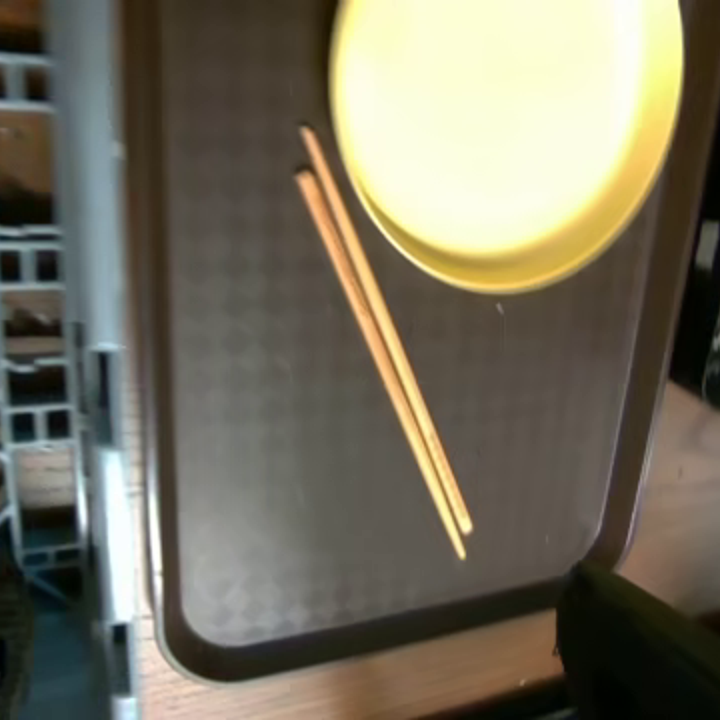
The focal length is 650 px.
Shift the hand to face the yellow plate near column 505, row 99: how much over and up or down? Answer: right: 10.0 cm, then up: 4.9 cm
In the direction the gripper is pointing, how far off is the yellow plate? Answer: approximately 26.1 cm
